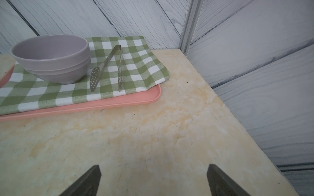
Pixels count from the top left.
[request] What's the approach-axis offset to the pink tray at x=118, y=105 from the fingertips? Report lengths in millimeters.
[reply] about 118mm
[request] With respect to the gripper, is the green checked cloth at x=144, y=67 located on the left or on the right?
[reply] left
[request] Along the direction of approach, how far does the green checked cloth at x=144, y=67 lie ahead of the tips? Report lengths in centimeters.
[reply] about 22.0cm
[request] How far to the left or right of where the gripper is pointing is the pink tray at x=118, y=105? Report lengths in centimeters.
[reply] left: 6.9cm
